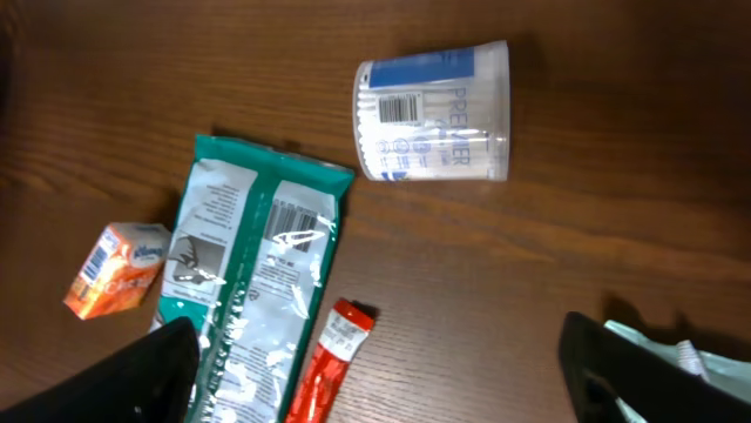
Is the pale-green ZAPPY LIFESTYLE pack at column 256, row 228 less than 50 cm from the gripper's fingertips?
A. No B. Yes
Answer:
B. Yes
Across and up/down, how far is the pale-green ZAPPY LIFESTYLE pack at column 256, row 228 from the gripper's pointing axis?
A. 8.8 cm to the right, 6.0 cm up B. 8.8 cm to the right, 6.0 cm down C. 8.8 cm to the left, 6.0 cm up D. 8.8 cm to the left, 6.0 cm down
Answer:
D. 8.8 cm to the left, 6.0 cm down
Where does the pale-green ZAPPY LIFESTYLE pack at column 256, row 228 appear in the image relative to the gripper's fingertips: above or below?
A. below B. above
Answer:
B. above
